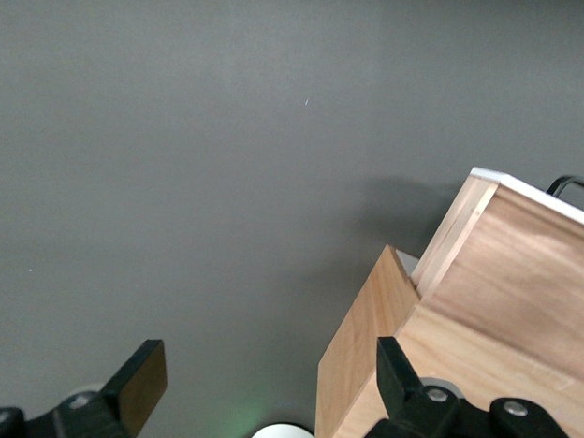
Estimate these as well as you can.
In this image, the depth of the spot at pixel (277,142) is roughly 56.2 cm.
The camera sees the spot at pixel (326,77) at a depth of 52.9 cm.
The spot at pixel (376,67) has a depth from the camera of 51.8 cm.
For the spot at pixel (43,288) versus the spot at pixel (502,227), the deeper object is the spot at pixel (43,288).
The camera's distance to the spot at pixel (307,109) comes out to 54.4 cm.
